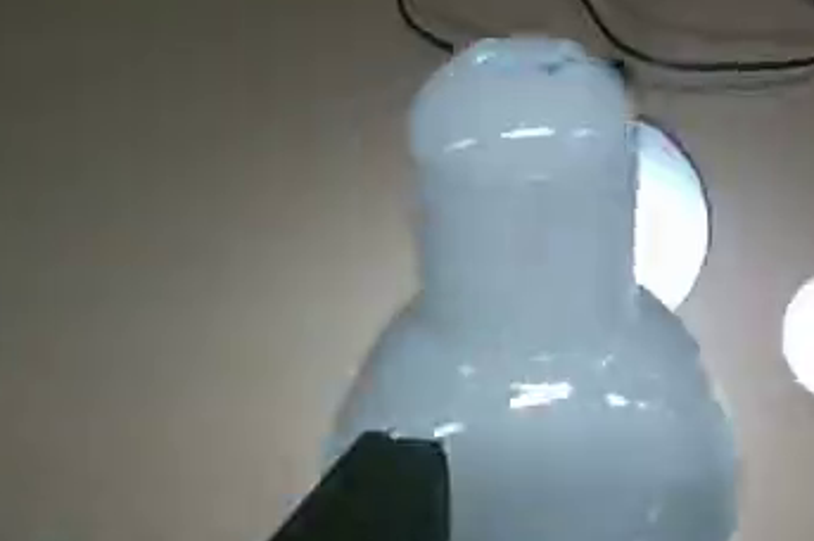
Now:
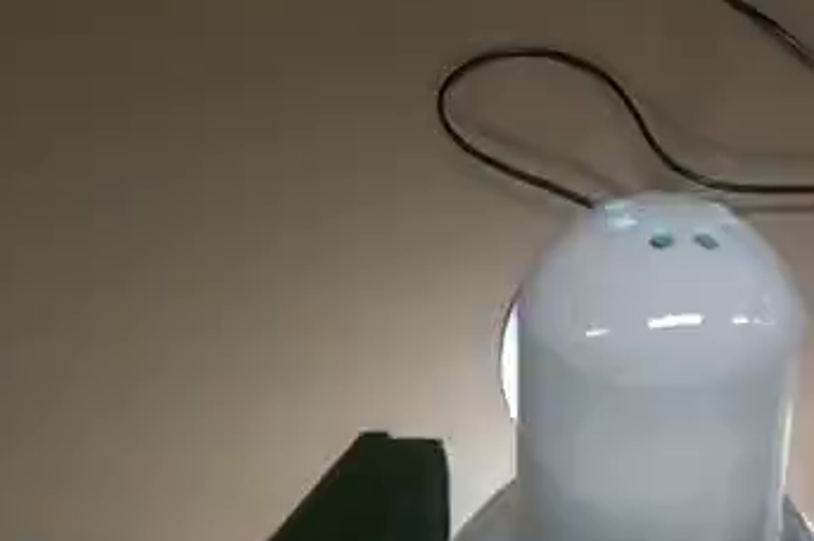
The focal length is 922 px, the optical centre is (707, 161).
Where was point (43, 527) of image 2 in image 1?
[63, 382]
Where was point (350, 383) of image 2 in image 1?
[328, 253]
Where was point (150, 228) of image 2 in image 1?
[137, 117]
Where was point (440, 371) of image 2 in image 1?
[410, 241]
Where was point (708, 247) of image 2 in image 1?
[551, 73]
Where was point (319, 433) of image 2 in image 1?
[303, 297]
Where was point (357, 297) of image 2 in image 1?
[331, 176]
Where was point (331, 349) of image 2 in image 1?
[309, 224]
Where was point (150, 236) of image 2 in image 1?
[137, 123]
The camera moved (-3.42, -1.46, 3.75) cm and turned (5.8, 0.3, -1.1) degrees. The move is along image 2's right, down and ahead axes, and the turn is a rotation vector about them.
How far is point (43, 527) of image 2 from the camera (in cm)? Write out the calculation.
In image 1: (63, 382)
Lens distortion: too large to triangulate
Depth ≈ 43.8 cm
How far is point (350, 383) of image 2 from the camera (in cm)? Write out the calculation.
In image 1: (328, 253)
Lens distortion: small
Corrected for the turn = (328, 253) rotated by (-5.8, -0.3, 1.1) degrees = (314, 341)
Disparity in y = 341 - 383 = -42 px
Pixels from centre = 341 - 161 = 180 px
Depth = (focal length * move down - pixels from centre * move ahead) / disparity = (922 * (-1.46) - 180 * 3.75) / (-42) = (-1346.12 - 675) / (-42) = -2021.12 / (-42) = 48.1 cm
